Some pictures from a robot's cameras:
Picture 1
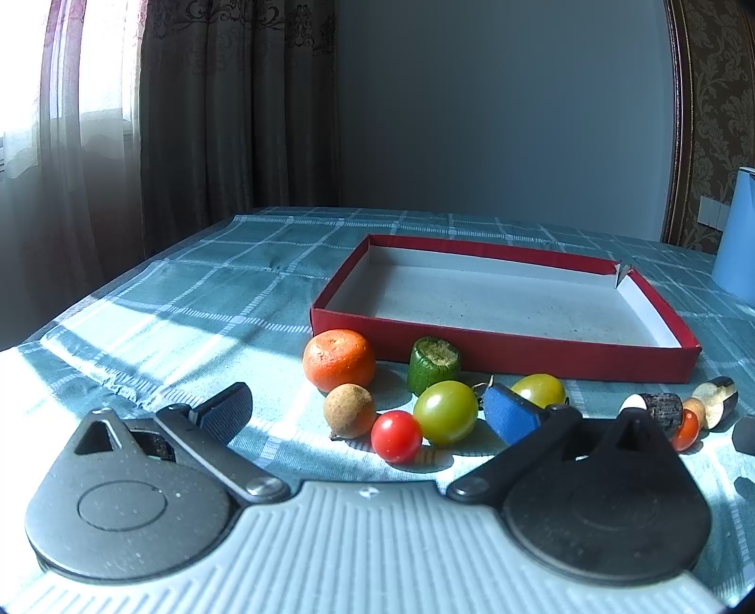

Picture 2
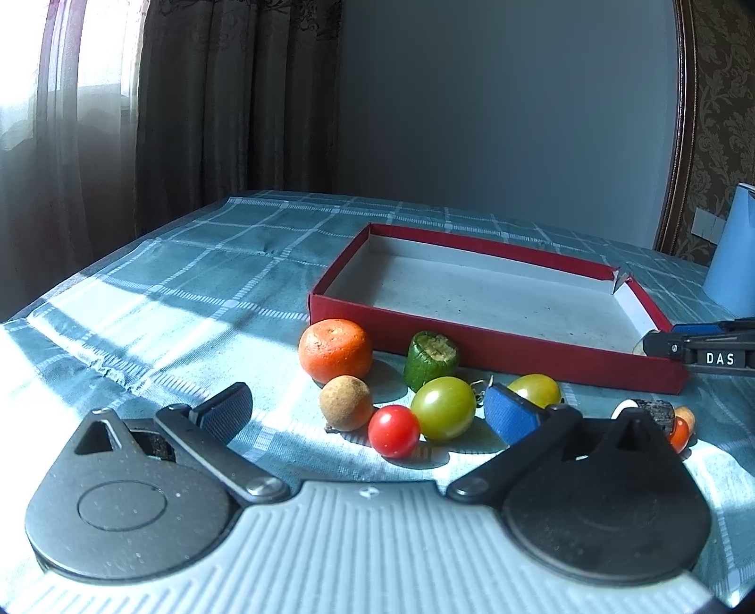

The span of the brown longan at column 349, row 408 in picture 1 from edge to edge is 0.027 m.
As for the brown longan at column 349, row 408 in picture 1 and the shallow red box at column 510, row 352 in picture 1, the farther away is the shallow red box.
